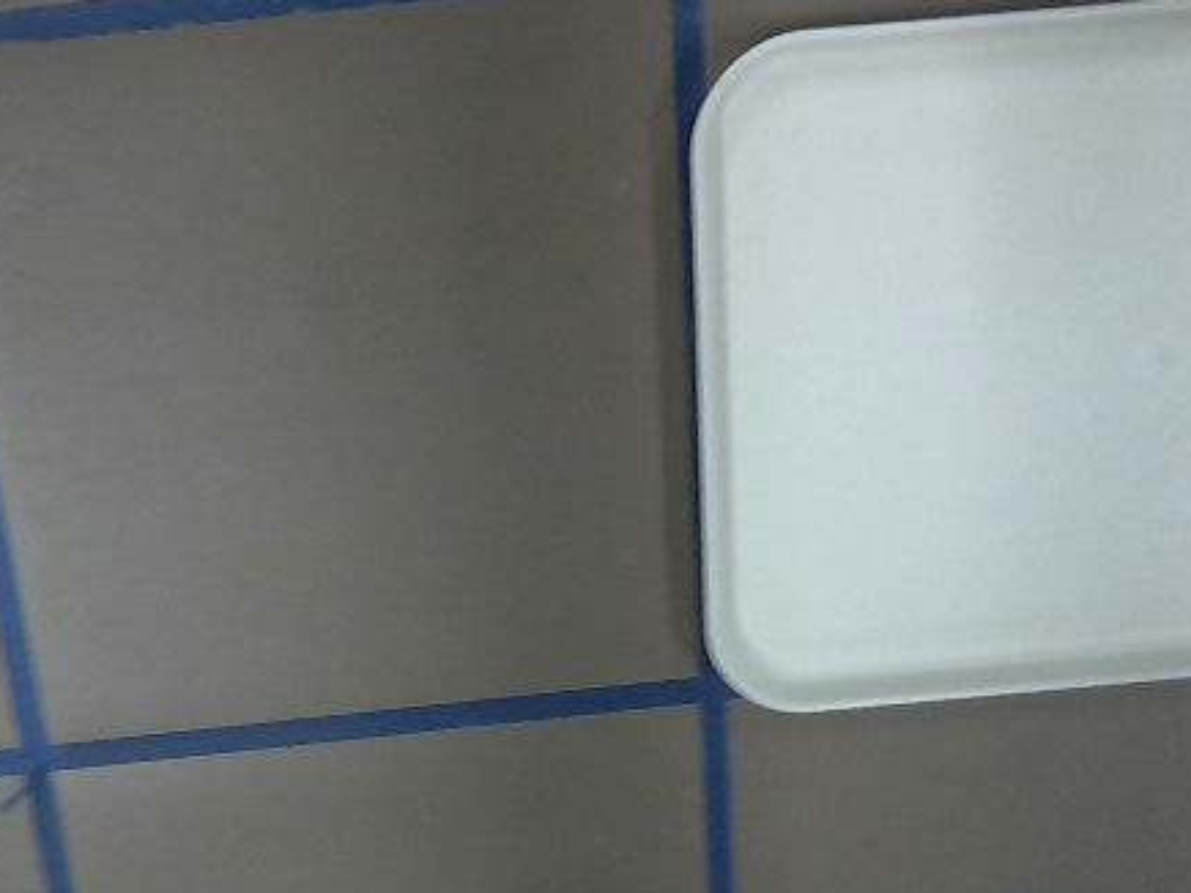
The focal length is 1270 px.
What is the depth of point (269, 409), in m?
0.417
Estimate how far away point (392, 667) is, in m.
0.444
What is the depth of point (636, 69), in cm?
39.1
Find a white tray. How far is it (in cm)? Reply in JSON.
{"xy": [1039, 299], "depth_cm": 41.3}
